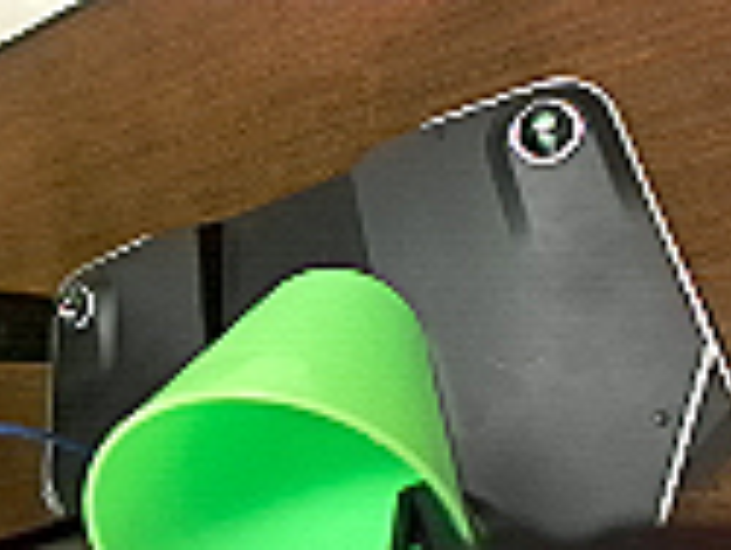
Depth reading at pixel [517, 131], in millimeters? 436
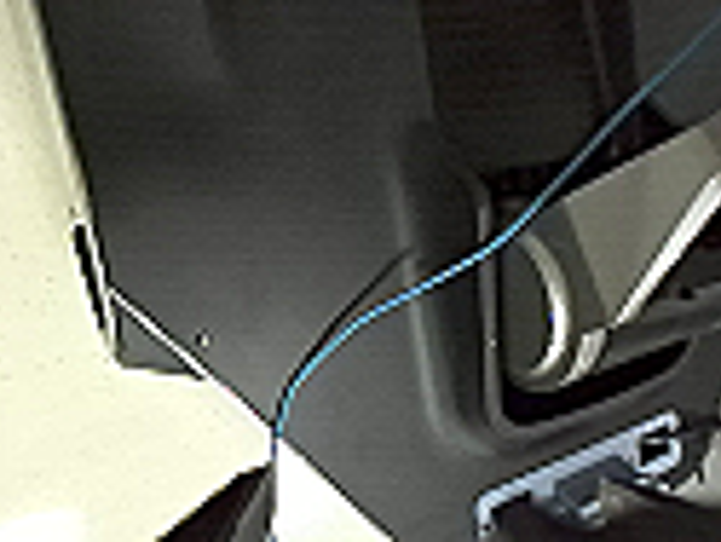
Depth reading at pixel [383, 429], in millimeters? 352
